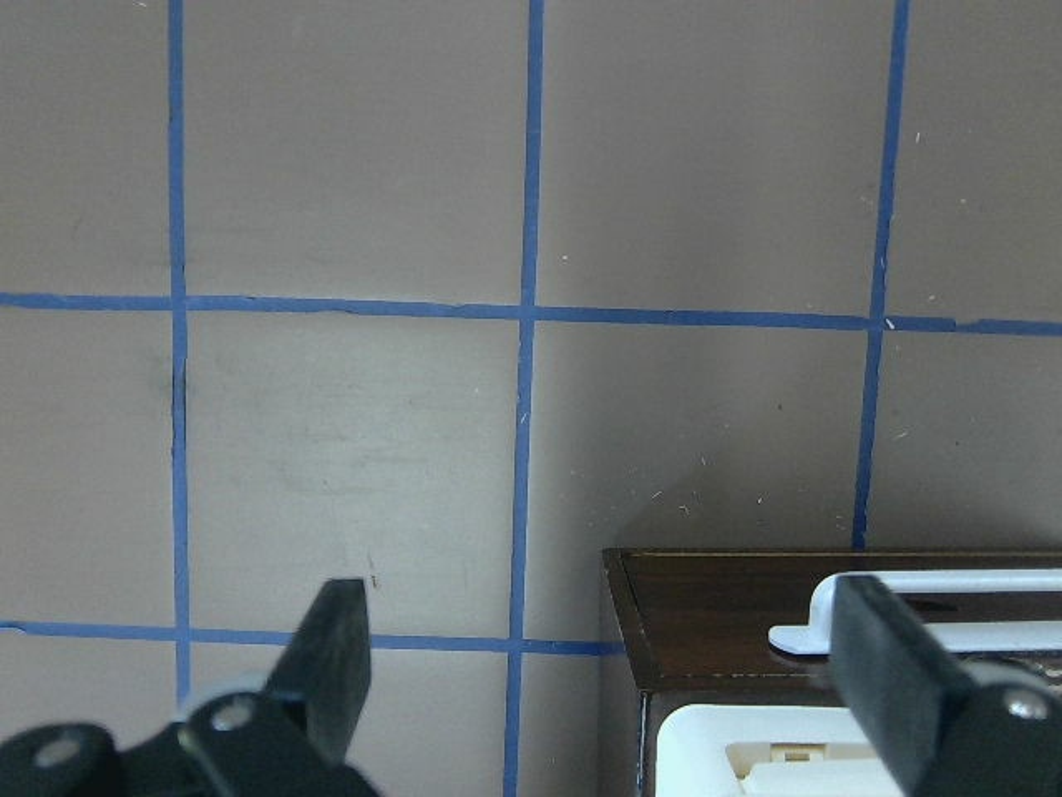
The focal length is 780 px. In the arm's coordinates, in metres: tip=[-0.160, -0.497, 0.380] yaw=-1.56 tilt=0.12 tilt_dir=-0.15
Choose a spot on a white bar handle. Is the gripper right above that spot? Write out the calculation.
White bar handle: at (1026, 635)
Spot straight below the gripper: (564, 403)
Offset right in the picture ~ 0.218 m
Offset up in the picture ~ -0.099 m
Picture right, in the arm's axes = (cos(yaw), sin(yaw)) = (cos(-1.56), sin(-1.56)) = (0.011, -1.000)
Picture up, in the arm's axes = (-sin(yaw), cos(yaw)) = (1.000, 0.011)
Move = offset right * picture right + offset up * picture up = 0.218 * (0.011, -1.000) + (-0.099) * (1.000, 0.011) = (-0.097, -0.219) m
Goal = tip + move = (-0.160, -0.497) + (-0.097, -0.219) = (-0.257, -0.716) m
Length of the move = sqrt((-0.097)**2 + (-0.219)**2) = 0.240 m
Lined up (within 0.02 m)? 0.240 >= 0.02, so no
